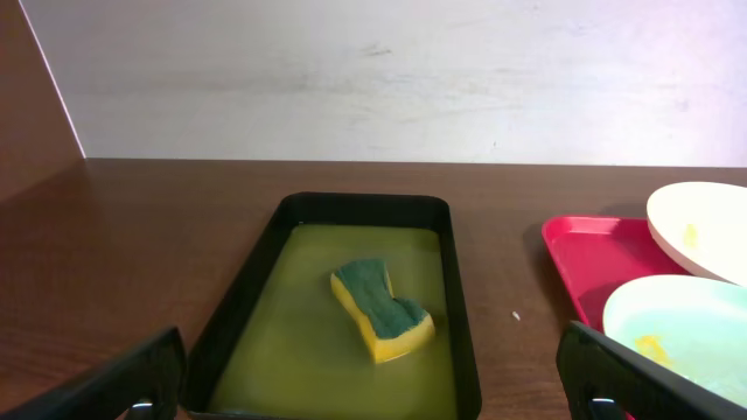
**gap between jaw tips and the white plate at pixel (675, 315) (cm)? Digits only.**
35.3

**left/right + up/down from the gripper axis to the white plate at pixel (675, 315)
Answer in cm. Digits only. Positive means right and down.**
[26.1, 15.2]

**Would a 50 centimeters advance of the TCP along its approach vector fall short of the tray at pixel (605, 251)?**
no

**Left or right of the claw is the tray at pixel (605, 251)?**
right

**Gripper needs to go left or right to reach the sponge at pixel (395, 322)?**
right

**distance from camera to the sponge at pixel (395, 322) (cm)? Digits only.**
29.3

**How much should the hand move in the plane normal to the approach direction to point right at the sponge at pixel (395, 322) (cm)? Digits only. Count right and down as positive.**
[1.6, 13.4]

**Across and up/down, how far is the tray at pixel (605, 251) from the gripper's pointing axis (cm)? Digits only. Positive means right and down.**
[24.9, 14.5]

